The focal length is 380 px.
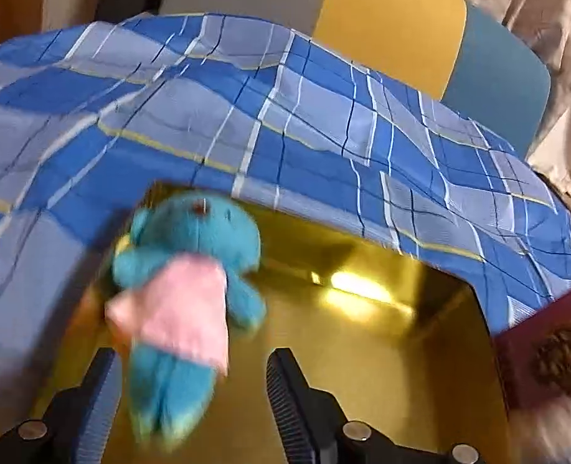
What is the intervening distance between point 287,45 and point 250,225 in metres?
0.504

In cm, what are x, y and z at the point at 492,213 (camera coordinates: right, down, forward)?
(39.8, -3.8, 65.0)

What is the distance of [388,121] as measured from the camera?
2.058ft

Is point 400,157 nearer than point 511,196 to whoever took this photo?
Yes

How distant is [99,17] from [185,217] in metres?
0.990

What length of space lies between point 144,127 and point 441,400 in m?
0.386

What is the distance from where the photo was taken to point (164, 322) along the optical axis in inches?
7.78

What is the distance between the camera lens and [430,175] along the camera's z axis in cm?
62.3

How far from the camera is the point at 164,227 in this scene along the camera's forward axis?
213 mm

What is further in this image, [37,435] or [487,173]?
[487,173]

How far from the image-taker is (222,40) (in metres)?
0.646

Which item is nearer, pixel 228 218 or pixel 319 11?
pixel 228 218

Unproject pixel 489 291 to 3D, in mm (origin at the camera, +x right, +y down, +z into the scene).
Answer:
(239, 62, 392)

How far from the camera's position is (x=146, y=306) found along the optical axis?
0.646 feet

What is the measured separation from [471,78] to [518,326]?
2.869 ft

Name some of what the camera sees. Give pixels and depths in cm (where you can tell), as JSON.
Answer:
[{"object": "blue bear", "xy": [187, 293], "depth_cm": 20.8}, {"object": "dark red box", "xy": [560, 355]}, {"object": "gold tray", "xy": [377, 380], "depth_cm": 25.9}]

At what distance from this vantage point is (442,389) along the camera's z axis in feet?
0.900

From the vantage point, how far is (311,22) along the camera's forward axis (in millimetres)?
835
